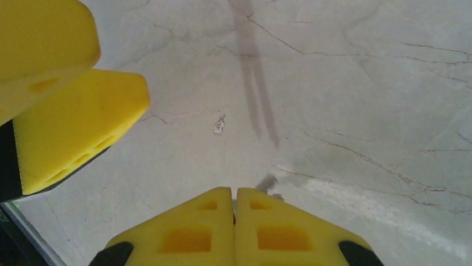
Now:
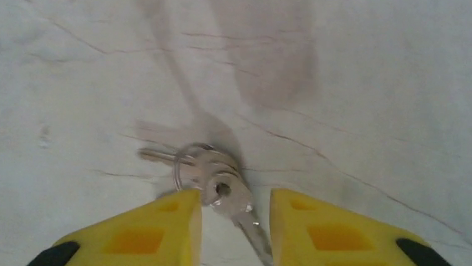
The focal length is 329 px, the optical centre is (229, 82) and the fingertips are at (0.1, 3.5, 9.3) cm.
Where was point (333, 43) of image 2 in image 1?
out of view
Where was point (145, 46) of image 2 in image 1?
[352, 51]
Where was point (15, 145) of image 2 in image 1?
[186, 127]
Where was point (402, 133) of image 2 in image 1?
out of view
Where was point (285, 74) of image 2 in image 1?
out of view
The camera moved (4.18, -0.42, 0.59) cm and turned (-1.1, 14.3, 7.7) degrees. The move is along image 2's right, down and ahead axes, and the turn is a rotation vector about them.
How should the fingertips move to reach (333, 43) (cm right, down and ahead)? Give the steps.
Same point in image 1: out of view, so can't triangulate
Depth by eye ~ 9.3 cm
Right of the camera = (x - centre x) * depth / focal length = (333 - 229) * 9.3 / 329 = 2.9 cm
Down from the camera = (y - centre y) * depth / focal length = (43 - 82) * 9.3 / 329 = -1.1 cm
From the fingertips = (right, down, depth) - fingertips = (2.9, -1.1, 9.3) - (0.1, 3.5, 9.3) = (2.8, -4.6, 0.0) cm
Would the fingertips close on that exact spot? no
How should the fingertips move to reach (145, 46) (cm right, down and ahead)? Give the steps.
Same point in image 1: (352, 51)
Lens distortion: small
With the camera's turn undone = (352, 51) rotated by (1.1, -14.3, -7.7) degrees = (260, 37)
Disparity in x = 260 - 145 = 115 px
Pixels from centre = 260 - 229 = 31 px
Depth = (focal length * move right - pixels from centre * move ahead) / disparity = (329 * 4.18 - 31 * 0.59) / 115 = (1375.22 - 18.29) / 115 = 1356.93 / 115 = 11.8 cm
Right of the camera = (x - centre x) * depth / focal length = (145 - 229) * 11.8 / 329 = -3.0 cm
Down from the camera = (y - centre y) * depth / focal length = (46 - 82) * 11.8 / 329 = -1.3 cm
From the fingertips = (right, down, depth) - fingertips = (-3.0, -1.3, 11.8) - (0.1, 3.5, 9.3) = (-3.1, -4.8, 2.5) cm
Would the fingertips close on that exact spot? no
